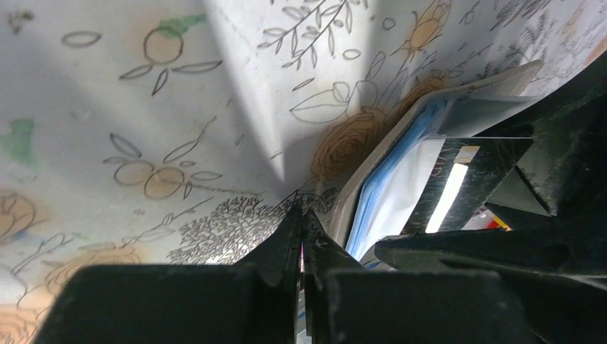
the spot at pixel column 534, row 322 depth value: 11 cm
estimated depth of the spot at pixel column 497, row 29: 14 cm
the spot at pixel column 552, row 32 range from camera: 17 cm
